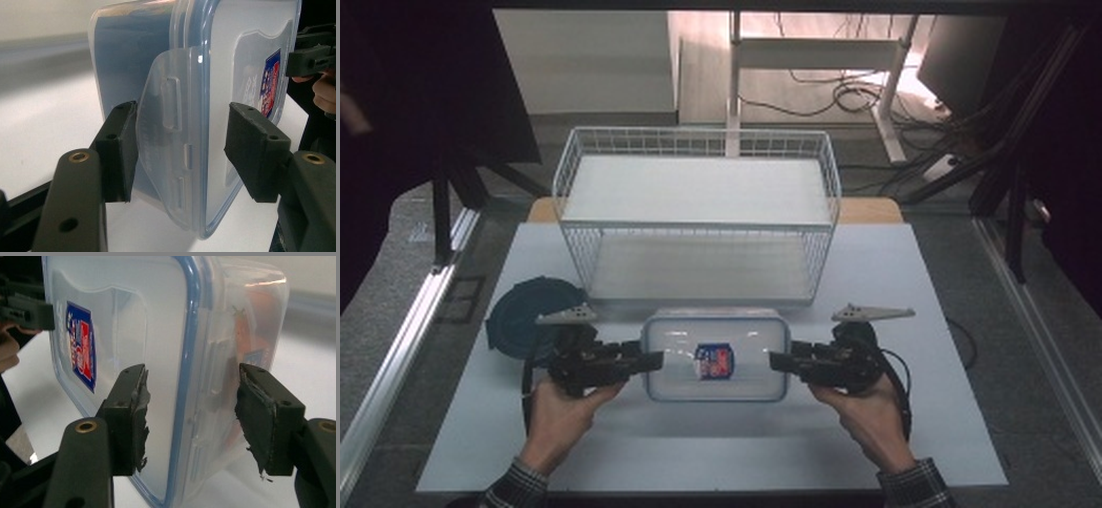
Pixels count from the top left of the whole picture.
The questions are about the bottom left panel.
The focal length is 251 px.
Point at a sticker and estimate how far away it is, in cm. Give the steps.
Location: (80, 347)
Opposite edges: (76, 306), (87, 384)
Span in the image = sqrt((87 - 76)**2 + (384 - 306)**2) = 79 px
True span ~ 6.5 cm
Distance = focal length * true span / span in the image = 251 * 6.5 / 79 = 20.7 cm
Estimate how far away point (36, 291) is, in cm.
26.6
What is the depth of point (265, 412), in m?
0.077
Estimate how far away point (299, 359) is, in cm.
21.6
